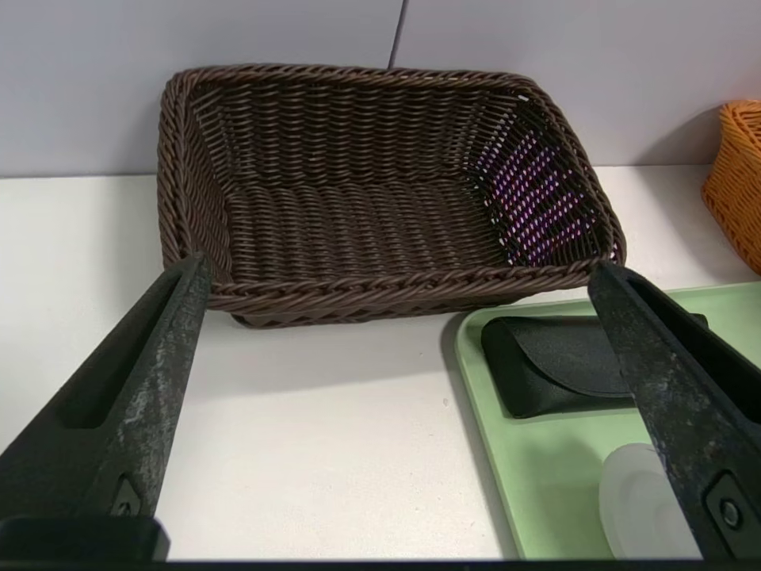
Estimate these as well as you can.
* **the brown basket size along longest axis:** 301 mm
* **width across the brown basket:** 187 mm
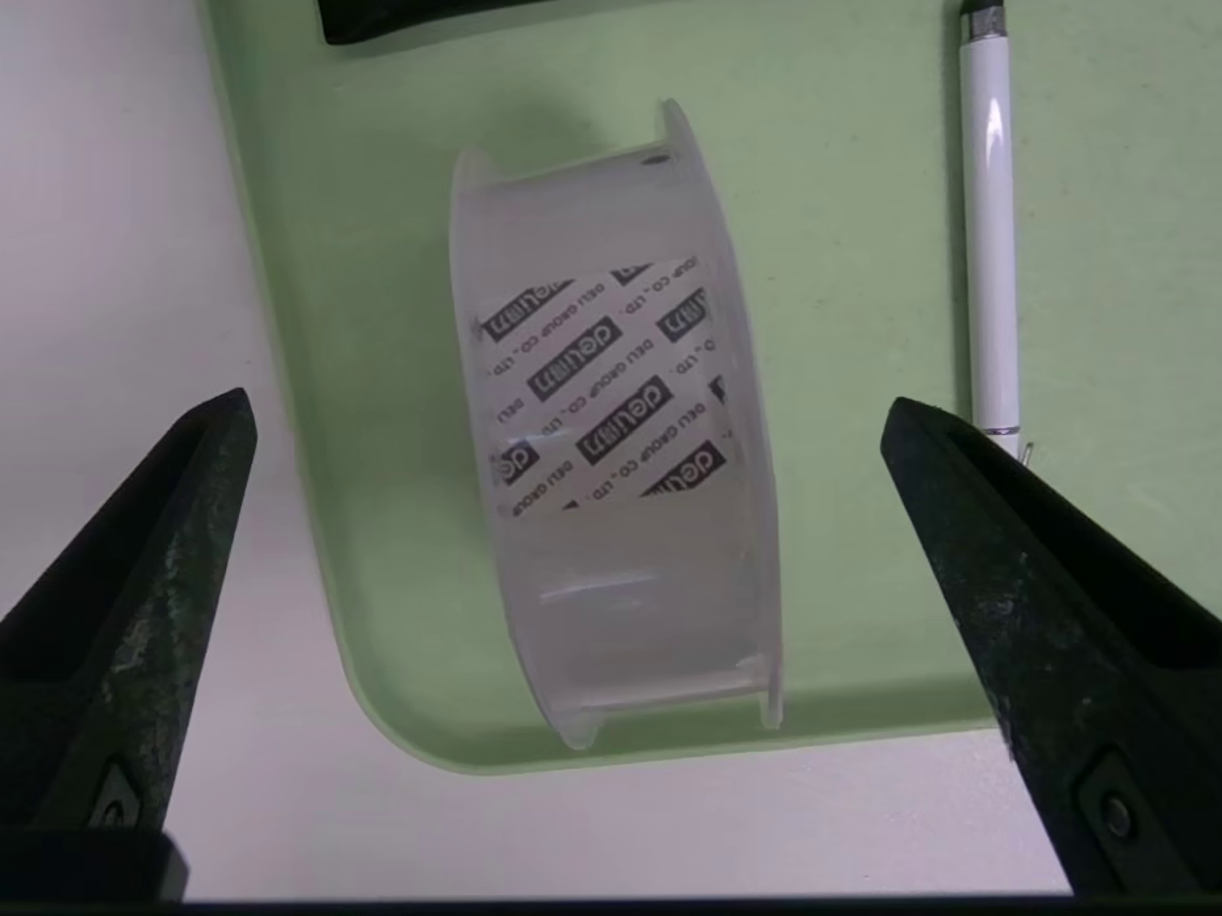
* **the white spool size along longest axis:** 83 mm
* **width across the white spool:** 37 mm
